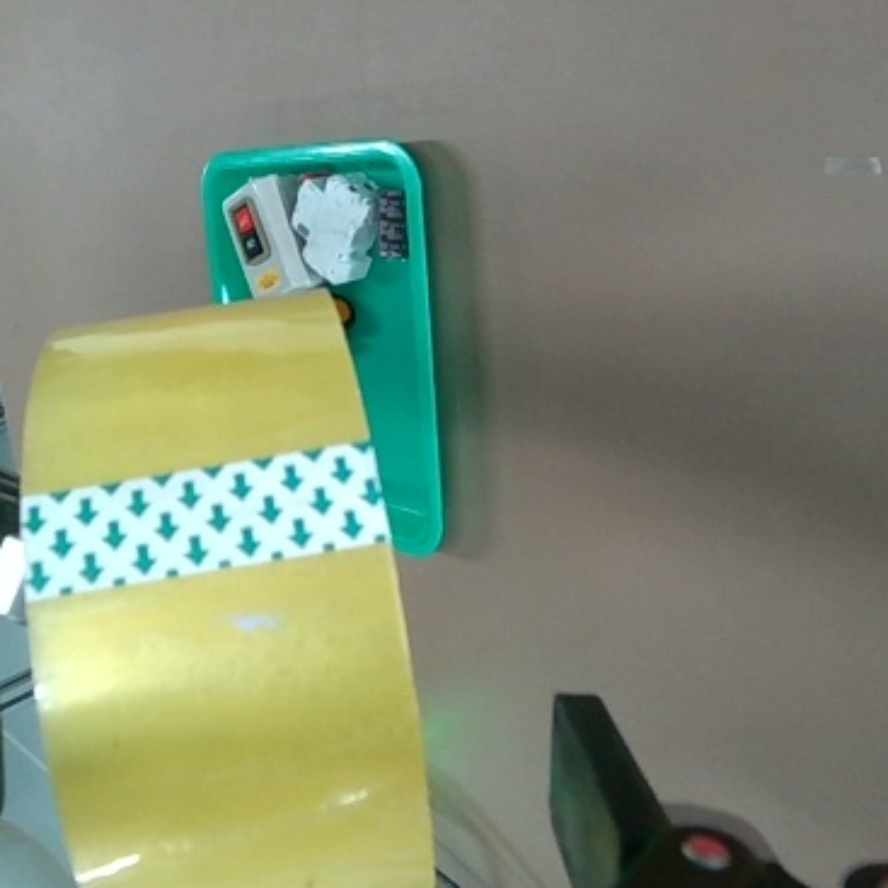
How big is the gap between the gripper tips and the yellow roll, in inches? Digits only. 1.3
